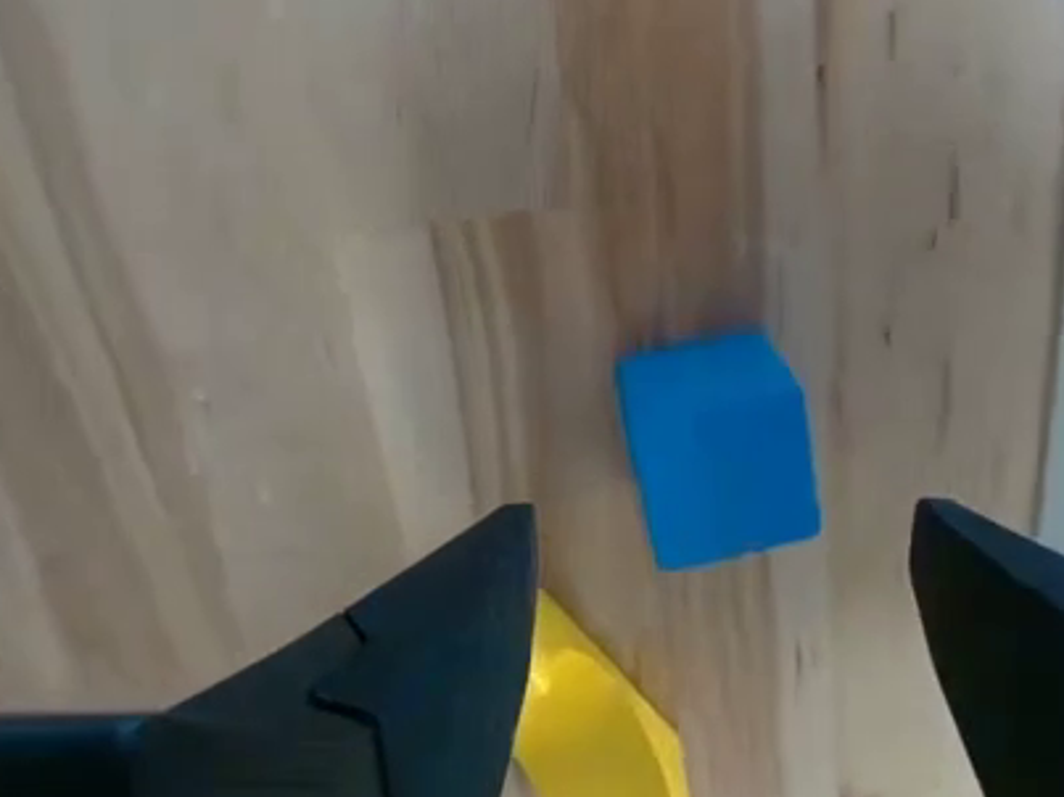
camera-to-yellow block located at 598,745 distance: 6.9 in
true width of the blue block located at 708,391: 1.1 in
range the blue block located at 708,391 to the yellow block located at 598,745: 3.2 in
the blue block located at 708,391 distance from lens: 5.7 in
